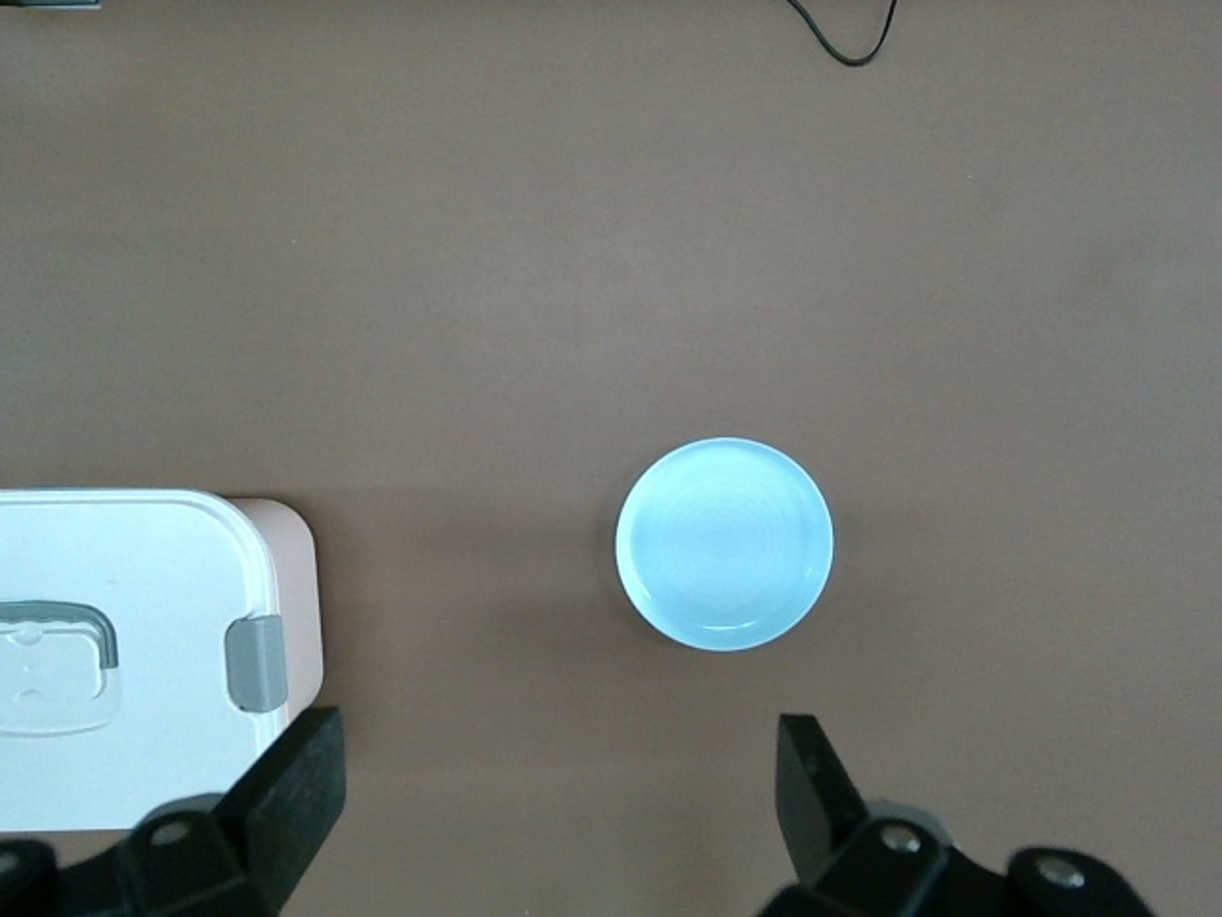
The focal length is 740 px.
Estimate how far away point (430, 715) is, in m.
0.669
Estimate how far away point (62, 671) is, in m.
0.500
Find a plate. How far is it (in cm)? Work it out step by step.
Pixel: (722, 535)
Opposite edges: (617, 544), (831, 544)
Span in the image = 831 - 617 = 214 px
Actual span ~ 18.2 cm
Depth = focal length * actual span / span in the image = 740 * 18.2 / 214 = 62.9 cm
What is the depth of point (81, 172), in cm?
62.6
